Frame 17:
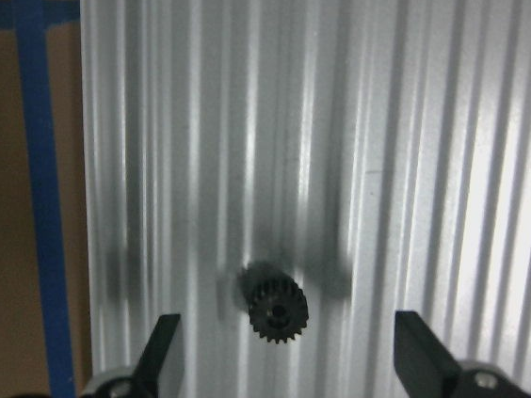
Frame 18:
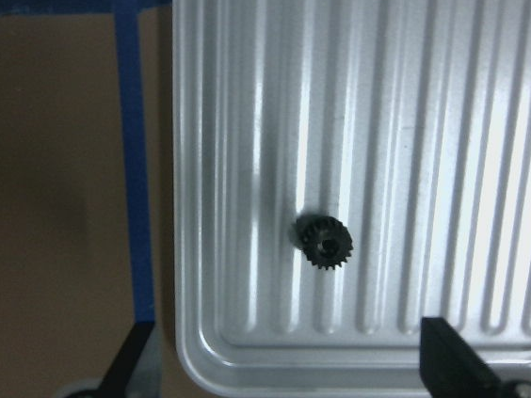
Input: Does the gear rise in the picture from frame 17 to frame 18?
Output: yes
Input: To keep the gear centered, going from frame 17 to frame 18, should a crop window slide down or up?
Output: up
